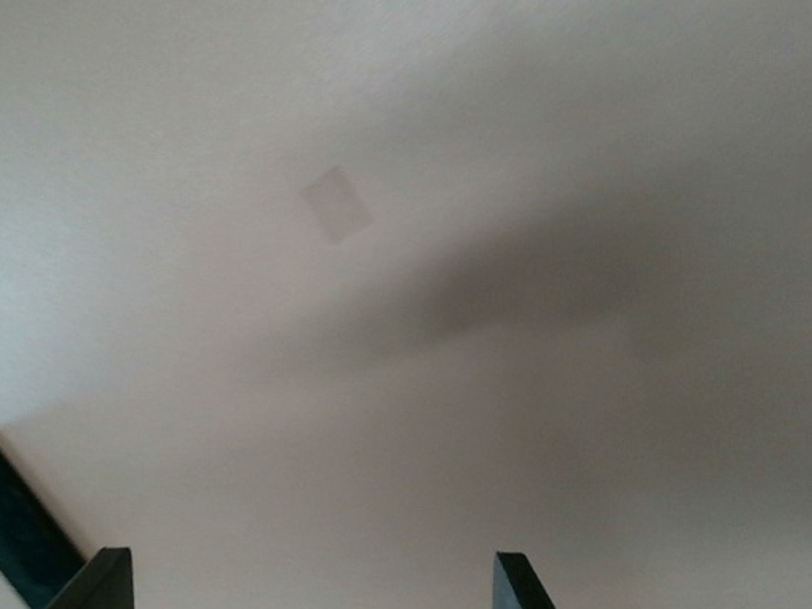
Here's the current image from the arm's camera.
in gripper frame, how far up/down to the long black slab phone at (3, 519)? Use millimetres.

Down 90 mm.

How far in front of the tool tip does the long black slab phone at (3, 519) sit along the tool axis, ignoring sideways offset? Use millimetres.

Approximately 251 mm.

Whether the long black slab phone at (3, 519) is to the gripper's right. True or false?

false

